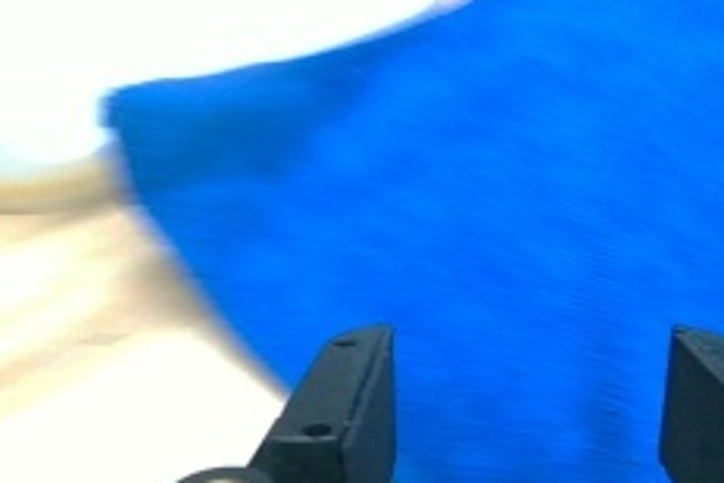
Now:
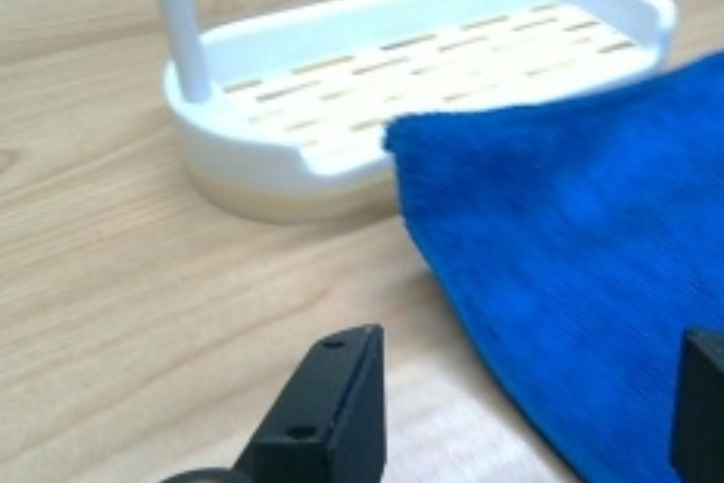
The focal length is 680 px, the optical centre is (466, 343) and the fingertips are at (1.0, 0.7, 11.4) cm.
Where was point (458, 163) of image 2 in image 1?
[194, 129]
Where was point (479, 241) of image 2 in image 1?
[228, 207]
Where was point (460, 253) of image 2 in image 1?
[206, 224]
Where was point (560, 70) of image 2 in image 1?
[307, 26]
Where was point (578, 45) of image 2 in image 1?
out of view
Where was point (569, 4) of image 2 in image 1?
out of view
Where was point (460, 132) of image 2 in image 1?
[193, 97]
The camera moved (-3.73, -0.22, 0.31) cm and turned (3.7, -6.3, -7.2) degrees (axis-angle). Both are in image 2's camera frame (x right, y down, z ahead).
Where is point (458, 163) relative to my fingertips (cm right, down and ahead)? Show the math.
Match in image 1: (194, 129)
Lens distortion: small
With the camera's turn undone = (194, 129) rotated by (-3.7, 6.3, 7.2) degrees = (306, 157)
Disparity in x = 306 − 458 = -152 px
Pixels from centre = 306 − 466 = -160 px
Depth = (focal length × move right − pixels from centre × move ahead) / disparity = (680 × (-3.73) − (-160) × 0.31) / (-152) = (-2536.4 − (-49.6)) / (-152) = -2486.8 / (-152) = 16.4 cm
Right of the camera = (x − centre x) × depth / focal length = (458 − 466) × 16.4 / 680 = -0.2 cm
Down from the camera = (y − centre y) × depth / focal length = (163 − 343) × 16.4 / 680 = -4.3 cm
Offset = (right, down, depth) − fingertips = (-0.2, -4.3, 16.4) − (1.0, 0.7, 11.4) = (-1.2, -5.0, 5.0) cm
Between the fingers? no
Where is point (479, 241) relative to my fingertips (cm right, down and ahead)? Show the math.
Match in image 1: (228, 207)
Lens distortion: small
With the camera's turn undone = (228, 207) rotated by (-3.7, 6.3, 7.2) degrees = (326, 233)
Disparity in x = 326 − 479 = -153 px
Pixels from centre = 326 − 466 = -140 px
Depth = (focal length × move right − pixels from centre × move ahead) / disparity = (680 × (-3.73) − (-140) × 0.31) / (-153) = (-2536.4 − (-43.4)) / (-153) = -2493 / (-153) = 16.3 cm
Right of the camera = (x − centre x) × depth / focal length = (479 − 466) × 16.3 / 680 = 0.3 cm
Down from the camera = (y − centre y) × depth / focal length = (241 − 343) × 16.3 / 680 = -2.4 cm
Offset = (right, down, depth) − fingertips = (0.3, -2.4, 16.3) − (1.0, 0.7, 11.4) = (-0.7, -3.1, 4.9) cm
Between the fingers? no
